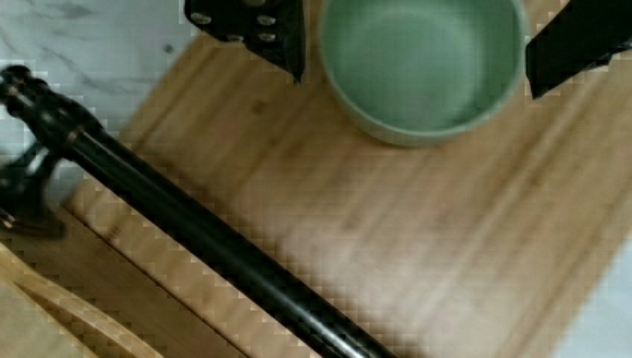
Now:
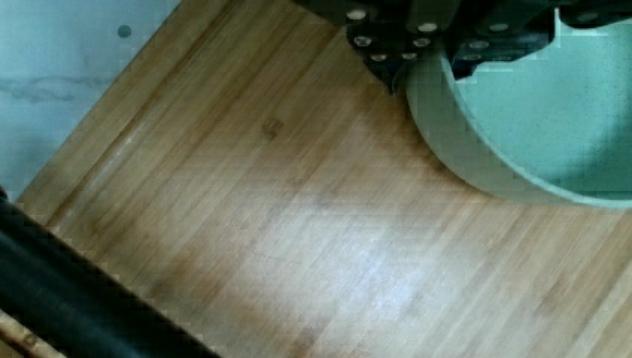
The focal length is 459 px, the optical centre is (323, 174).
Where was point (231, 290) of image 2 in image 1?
[227, 208]
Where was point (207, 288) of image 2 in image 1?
[213, 207]
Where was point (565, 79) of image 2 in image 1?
[446, 76]
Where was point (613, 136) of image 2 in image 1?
[474, 112]
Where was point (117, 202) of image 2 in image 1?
[159, 152]
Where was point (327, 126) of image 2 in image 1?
[291, 107]
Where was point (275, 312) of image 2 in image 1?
[254, 223]
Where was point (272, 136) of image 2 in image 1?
[256, 113]
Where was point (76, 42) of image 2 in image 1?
[139, 56]
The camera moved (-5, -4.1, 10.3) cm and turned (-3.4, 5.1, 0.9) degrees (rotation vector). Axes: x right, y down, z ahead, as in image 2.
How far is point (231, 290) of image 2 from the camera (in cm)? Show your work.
Match in image 1: (227, 208)
Lens distortion: small
With the camera's turn undone = (227, 208) rotated by (3.4, -5.1, -0.9) degrees = (184, 183)
Disparity in y = 183 − 290 = -107 px
Pixels from centre = 183 − 174 = 9 px
Depth = (focal length × move down − pixels from centre × move ahead) ÷ disparity = (459 × (-4.1) − 9 × 10.3) ÷ (-107) = (-1881.9 − 92.7) ÷ (-107) = -1974.6 ÷ (-107) = 18.5 cm
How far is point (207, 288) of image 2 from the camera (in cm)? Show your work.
Match in image 1: (213, 207)
Lens distortion: small
With the camera's turn undone = (213, 207) rotated by (3.4, -5.1, -0.9) degrees = (169, 182)
Disparity in y = 182 − 288 = -106 px
Pixels from centre = 182 − 174 = 8 px
Depth = (focal length × move down − pixels from centre × move ahead) ÷ disparity = (459 × (-4.1) − 8 × 10.3) ÷ (-106) = (-1881.9 − 82.4) ÷ (-106) = -1964.3 ÷ (-106) = 18.5 cm
